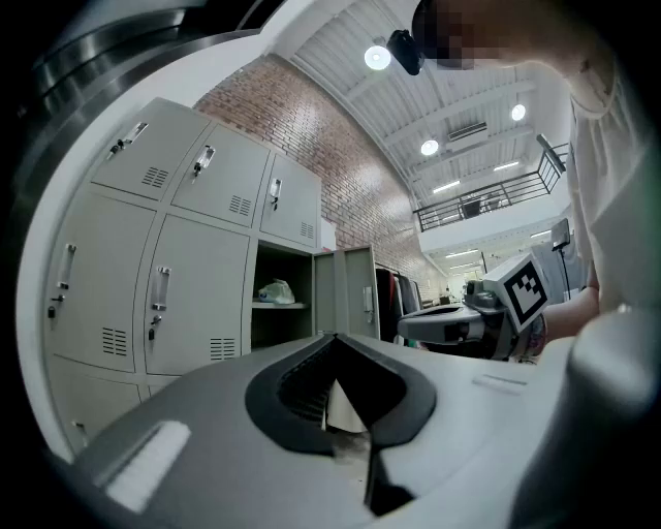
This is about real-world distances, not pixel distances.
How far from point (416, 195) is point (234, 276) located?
592.3cm

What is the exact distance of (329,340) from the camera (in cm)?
9.8

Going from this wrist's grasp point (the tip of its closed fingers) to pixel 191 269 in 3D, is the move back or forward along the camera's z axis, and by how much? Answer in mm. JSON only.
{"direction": "forward", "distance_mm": 223}

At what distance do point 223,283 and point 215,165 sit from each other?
0.403 meters

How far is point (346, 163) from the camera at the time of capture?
203.1cm

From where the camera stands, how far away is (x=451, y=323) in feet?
0.474

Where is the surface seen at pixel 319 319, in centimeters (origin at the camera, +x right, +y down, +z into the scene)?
(-4.6, 22.9, 60.1)

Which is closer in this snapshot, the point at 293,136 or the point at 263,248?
the point at 263,248

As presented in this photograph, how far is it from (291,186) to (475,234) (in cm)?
486.4

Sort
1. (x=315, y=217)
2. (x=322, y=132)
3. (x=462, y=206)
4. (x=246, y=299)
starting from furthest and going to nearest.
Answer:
(x=462, y=206), (x=322, y=132), (x=315, y=217), (x=246, y=299)

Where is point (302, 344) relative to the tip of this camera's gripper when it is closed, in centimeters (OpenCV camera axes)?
(-2.7, 0.0, -1.6)

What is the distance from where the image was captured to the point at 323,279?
0.635 m

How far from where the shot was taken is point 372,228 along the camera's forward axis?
216.7 cm

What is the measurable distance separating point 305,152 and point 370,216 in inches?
49.16

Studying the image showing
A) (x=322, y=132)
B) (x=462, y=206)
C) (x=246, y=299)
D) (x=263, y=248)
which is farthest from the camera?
(x=462, y=206)

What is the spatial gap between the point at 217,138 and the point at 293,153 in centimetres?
106.5

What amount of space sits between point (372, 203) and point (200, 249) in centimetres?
243.6

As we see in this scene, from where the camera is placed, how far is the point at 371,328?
0.507 metres

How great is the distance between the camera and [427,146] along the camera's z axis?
3339 millimetres

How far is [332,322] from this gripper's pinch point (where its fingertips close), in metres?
0.497

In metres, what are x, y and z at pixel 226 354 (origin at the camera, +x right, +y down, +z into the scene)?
(-0.289, 0.255, 0.346)

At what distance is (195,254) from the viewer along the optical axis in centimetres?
34.7

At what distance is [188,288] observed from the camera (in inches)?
12.52

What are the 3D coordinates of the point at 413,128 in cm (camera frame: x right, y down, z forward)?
(213.0, -347.4, 300.7)

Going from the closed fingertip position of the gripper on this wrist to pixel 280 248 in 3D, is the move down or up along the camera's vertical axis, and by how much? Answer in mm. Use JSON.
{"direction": "up", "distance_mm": 108}

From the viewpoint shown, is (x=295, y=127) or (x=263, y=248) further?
(x=295, y=127)

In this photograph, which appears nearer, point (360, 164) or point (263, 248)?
point (263, 248)
